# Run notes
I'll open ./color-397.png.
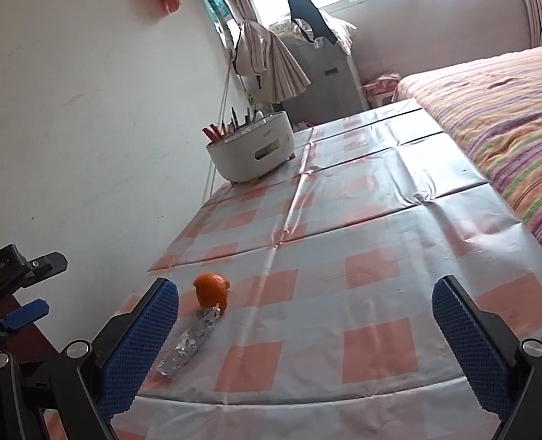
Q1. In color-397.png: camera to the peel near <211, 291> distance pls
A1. The peel near <211, 291> has a depth from the camera of 35.0 centimeters.

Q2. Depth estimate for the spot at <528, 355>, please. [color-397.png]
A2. The distance from the camera to the spot at <528, 355> is 5.7 centimeters.

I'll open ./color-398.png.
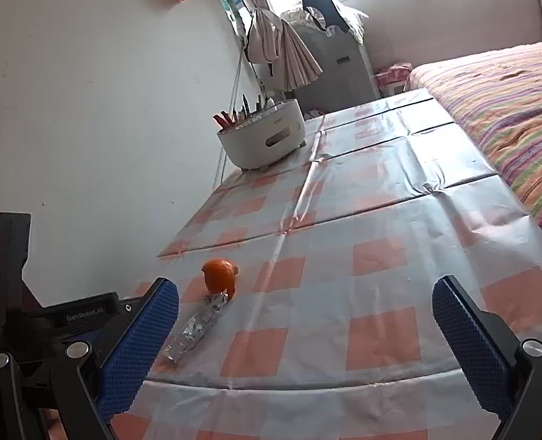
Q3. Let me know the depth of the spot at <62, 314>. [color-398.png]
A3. In camera coordinates, the spot at <62, 314> has a depth of 16.6 centimeters.

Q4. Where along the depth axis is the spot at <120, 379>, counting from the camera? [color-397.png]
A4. Measured from the camera, the spot at <120, 379> is 7.7 centimeters away.

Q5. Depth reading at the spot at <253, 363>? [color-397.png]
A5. Relative to the camera, the spot at <253, 363> sits at a depth of 26.3 centimeters.

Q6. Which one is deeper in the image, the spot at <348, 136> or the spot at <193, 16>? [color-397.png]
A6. Of the spot at <193, 16> and the spot at <348, 136>, the one farther from the camera is the spot at <193, 16>.

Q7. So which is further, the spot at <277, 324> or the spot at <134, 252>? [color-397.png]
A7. As for the spot at <277, 324> and the spot at <134, 252>, the farther away is the spot at <134, 252>.

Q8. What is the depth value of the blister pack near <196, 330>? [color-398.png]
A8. The scene depth at the blister pack near <196, 330> is 32.5 centimeters.

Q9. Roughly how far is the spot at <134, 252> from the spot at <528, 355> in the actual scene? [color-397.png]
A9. From the spot at <134, 252> to the spot at <528, 355> it is 83.7 centimeters.

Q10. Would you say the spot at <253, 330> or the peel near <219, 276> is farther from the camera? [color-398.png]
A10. Of the two, the spot at <253, 330> and the peel near <219, 276>, the farther is the peel near <219, 276>.

